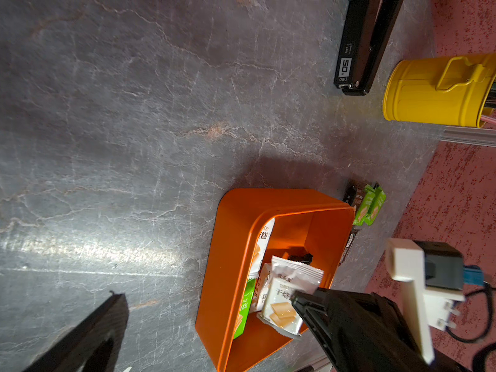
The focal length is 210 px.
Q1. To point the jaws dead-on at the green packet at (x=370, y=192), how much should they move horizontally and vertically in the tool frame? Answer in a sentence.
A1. The in-plane displacement from the gripper axis to the green packet at (x=370, y=192) amounts to 282 mm to the right and 111 mm down.

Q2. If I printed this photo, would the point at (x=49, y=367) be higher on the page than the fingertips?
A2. No.

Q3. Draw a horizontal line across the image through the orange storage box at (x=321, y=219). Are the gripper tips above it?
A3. No.

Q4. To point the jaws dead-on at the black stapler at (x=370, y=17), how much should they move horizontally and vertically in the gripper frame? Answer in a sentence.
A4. The in-plane displacement from the gripper axis to the black stapler at (x=370, y=17) amounts to 157 mm to the right and 138 mm up.

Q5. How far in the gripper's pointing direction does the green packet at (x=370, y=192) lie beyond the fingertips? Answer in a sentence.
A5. The green packet at (x=370, y=192) is 297 mm ahead.

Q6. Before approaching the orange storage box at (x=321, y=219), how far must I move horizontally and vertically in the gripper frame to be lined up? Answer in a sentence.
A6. It's 143 mm to the right and 99 mm down.

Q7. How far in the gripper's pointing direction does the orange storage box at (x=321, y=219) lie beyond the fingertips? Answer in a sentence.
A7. The orange storage box is 199 mm ahead.

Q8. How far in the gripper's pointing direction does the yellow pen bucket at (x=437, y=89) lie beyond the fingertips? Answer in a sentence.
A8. The yellow pen bucket is 248 mm ahead.

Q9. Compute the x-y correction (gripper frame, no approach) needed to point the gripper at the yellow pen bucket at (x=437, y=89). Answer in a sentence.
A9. To center the yellow pen bucket at (x=437, y=89) on the tool axis, the gripper moves 288 mm to the right and 68 mm up.

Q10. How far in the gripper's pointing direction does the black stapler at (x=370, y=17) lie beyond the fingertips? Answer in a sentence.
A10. The black stapler is 218 mm ahead.

